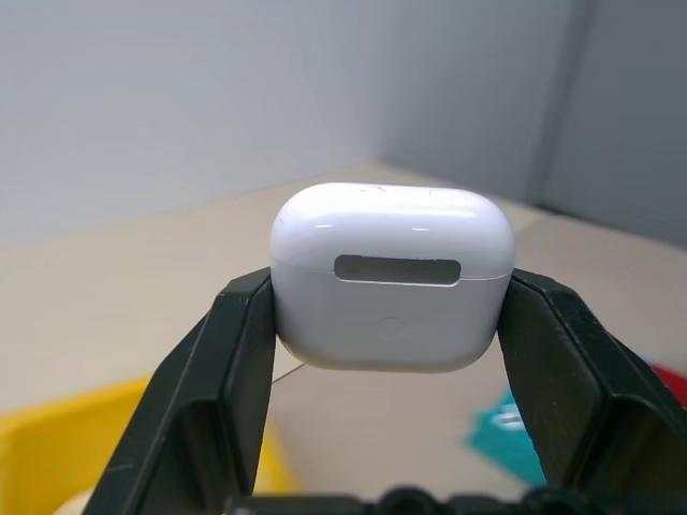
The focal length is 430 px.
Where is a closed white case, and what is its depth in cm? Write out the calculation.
Location: (391, 275)
Endpoints: (271, 273), (507, 281)
Apparent span = sqrt((507 - 271)^2 + (281 - 273)^2) = 236 px
Actual span ≈ 4.7 cm
Distance from the camera = focal length * actual span / apparent span = 430 * 4.7 / 236 = 8.6 cm
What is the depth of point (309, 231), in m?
0.079
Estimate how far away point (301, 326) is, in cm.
8.7
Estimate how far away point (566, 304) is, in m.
0.074
